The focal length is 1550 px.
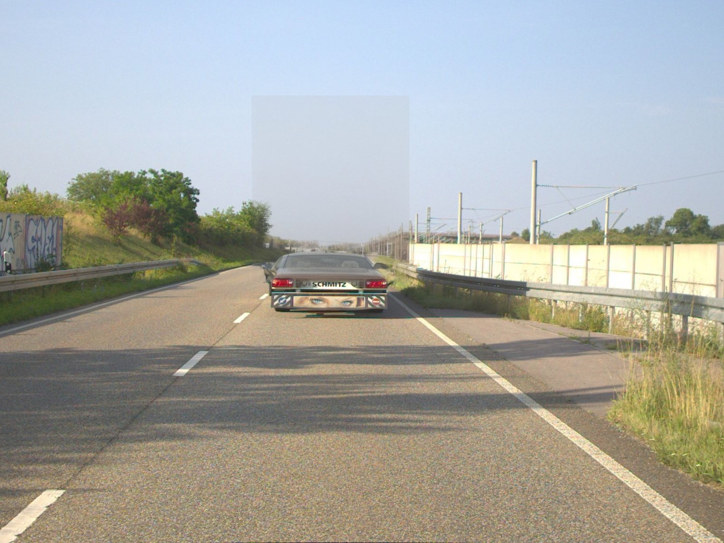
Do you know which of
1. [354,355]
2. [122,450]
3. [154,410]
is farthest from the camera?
[354,355]

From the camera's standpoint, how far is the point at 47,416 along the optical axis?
13046mm

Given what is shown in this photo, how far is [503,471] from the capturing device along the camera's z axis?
33.2 feet

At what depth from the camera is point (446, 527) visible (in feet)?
26.8

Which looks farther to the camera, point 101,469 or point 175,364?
point 175,364

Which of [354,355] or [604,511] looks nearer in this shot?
[604,511]

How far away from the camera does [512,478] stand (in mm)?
9929

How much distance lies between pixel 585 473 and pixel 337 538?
8.77 feet

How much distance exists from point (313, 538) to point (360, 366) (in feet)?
33.5

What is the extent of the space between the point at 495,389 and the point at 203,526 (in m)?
7.67

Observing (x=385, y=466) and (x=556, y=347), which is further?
(x=556, y=347)

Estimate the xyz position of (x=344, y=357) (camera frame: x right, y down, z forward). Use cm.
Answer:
(-22, 106, 1927)

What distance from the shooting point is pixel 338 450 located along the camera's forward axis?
436 inches

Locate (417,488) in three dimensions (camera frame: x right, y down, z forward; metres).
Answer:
(0.34, 1.30, 9.40)

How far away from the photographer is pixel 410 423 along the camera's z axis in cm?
1264

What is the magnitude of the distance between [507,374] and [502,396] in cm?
232

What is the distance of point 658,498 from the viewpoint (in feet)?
30.0

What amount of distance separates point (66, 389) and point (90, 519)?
7.06 meters

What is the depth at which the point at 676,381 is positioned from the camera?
12.9 metres

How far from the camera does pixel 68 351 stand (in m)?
20.2

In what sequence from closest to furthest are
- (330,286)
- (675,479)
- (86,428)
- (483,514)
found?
(483,514) < (675,479) < (86,428) < (330,286)

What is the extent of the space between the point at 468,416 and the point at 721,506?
446 cm

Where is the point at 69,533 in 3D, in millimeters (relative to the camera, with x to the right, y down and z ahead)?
(-1490, 1327, 7868)
